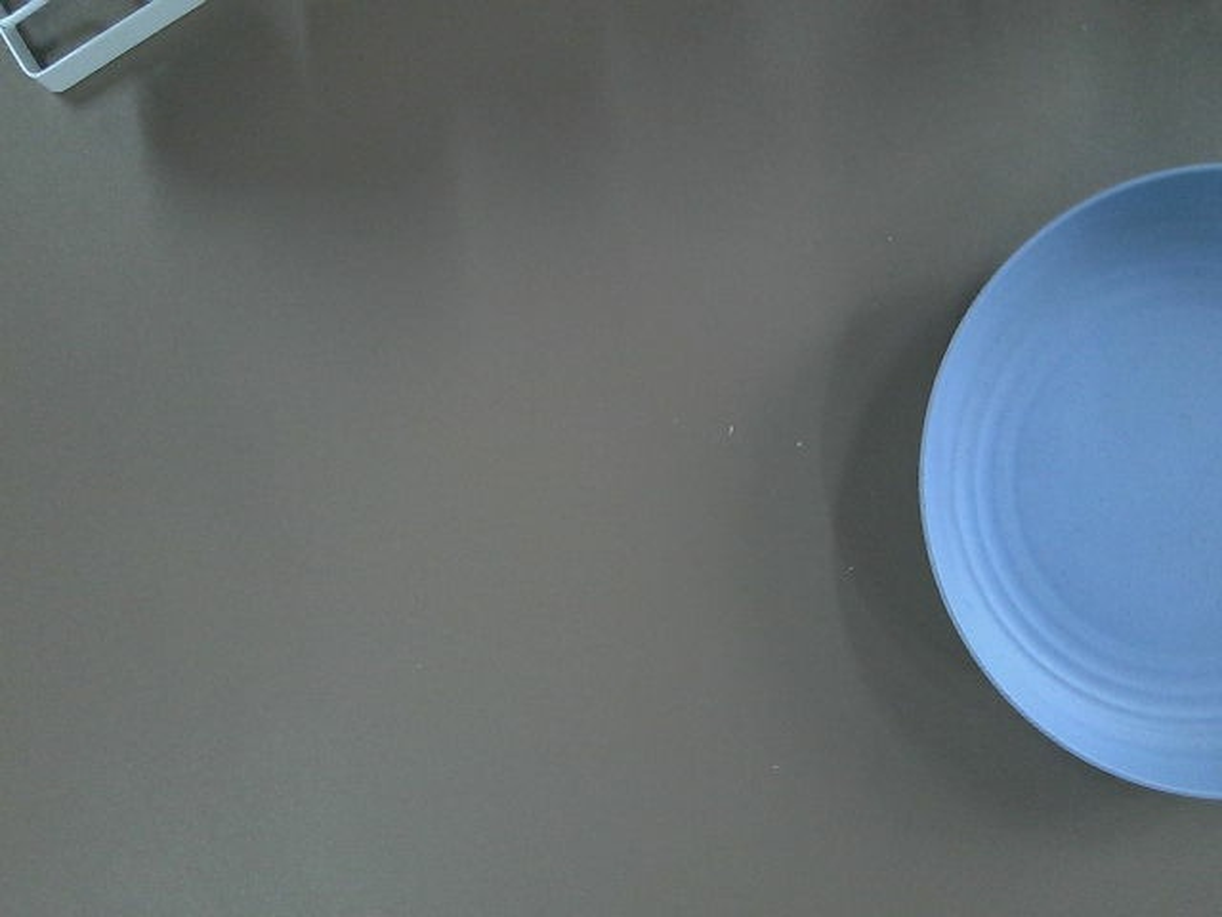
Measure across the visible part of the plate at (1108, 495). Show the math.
Real size ≈ 19.2 cm
Edge pixels: (1070, 209), (1070, 751)
Size in pixels = 751 - 209 = 542 px
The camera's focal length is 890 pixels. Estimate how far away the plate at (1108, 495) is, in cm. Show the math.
Depth = focal length · real size / size in pixels = 890 · 19.2 / 542 = 31.5 cm
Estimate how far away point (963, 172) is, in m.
0.345
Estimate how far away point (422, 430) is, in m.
0.345
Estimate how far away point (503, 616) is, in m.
0.343
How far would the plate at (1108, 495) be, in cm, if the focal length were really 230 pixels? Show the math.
Depth = focal length · real size / size in pixels = 230 · 19.2 / 542 = 8.1 cm
